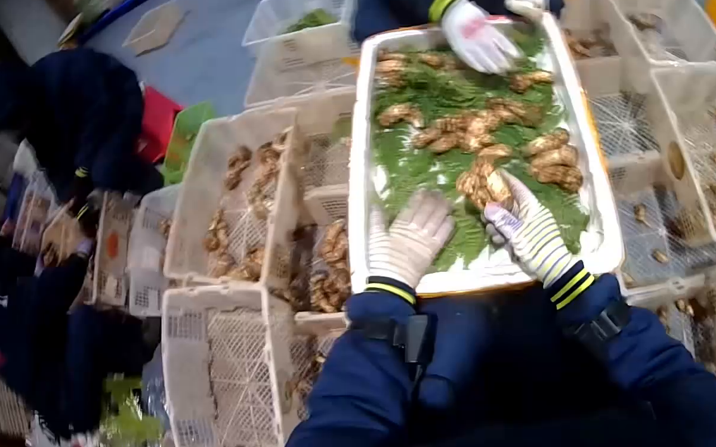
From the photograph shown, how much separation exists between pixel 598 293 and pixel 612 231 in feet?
0.604

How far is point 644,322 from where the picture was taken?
1.040 feet

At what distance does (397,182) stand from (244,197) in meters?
0.612

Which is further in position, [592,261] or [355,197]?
[355,197]

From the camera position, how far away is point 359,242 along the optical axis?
626 millimetres

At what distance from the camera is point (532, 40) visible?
671 millimetres

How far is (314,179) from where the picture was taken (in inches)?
50.21

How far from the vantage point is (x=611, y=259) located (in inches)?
18.33

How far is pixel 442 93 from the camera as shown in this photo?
27.48 inches

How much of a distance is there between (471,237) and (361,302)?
0.232 m

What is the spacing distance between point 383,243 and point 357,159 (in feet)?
0.672

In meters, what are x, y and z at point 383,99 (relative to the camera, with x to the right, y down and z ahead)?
(0.047, -0.262, 0.746)

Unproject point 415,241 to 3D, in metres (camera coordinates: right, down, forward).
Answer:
(0.089, 0.027, 0.558)

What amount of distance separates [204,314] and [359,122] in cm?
73.9

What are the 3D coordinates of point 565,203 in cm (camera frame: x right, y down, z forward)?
(36.2, -3.2, 56.8)

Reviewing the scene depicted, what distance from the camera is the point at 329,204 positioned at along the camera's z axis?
3.793 ft

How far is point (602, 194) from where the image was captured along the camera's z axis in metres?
0.492

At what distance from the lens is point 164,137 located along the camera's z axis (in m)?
1.522

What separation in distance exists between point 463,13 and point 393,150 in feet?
0.996
